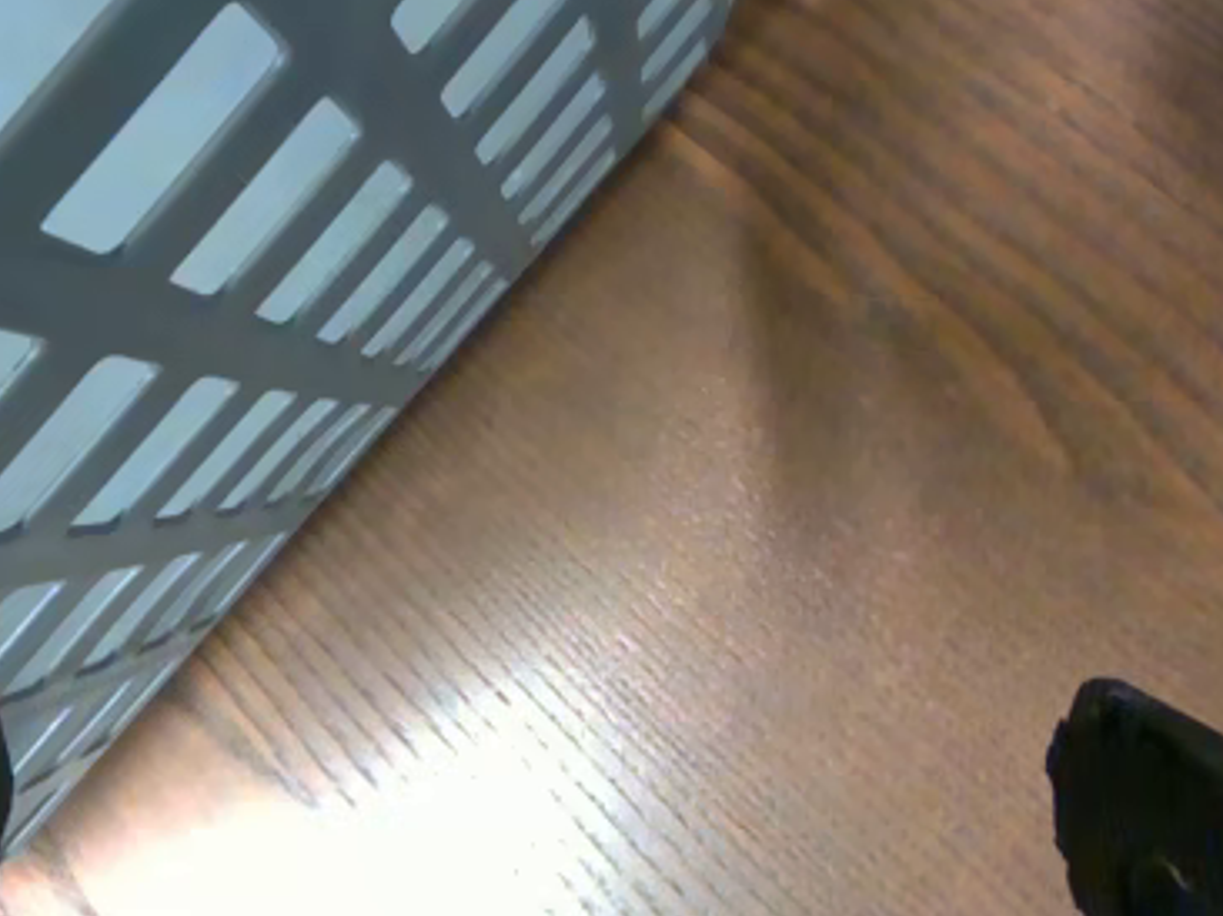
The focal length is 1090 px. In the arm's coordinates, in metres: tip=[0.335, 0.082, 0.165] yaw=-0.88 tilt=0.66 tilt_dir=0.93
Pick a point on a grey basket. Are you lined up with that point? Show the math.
Grey basket: at (25, 145)
Where the gripper would land if lowered vertically: (639, 633)
Gap right in the picture ≈ -0.032 m
Gap up in the picture ≈ 0.046 m
Picture right, in the arm's axes = (cos(yaw), sin(yaw)) = (cos(-0.88), sin(-0.88)) = (0.637, -0.771)
Picture up, in the arm's axes = (-sin(yaw), cos(yaw)) = (0.771, 0.637)
Move = gap right * picture right + gap up * picture up = -0.032 * (0.637, -0.771) + 0.046 * (0.771, 0.637) = (0.015, 0.054) m
Goal = tip + move = (0.335, 0.082) + (0.015, 0.054) = (0.350, 0.136) m
Length of the move = sqrt(0.015^2 + 0.054^2) = 0.056 m
Lined up (within 0.02 m)? 0.056 >= 0.02, so no
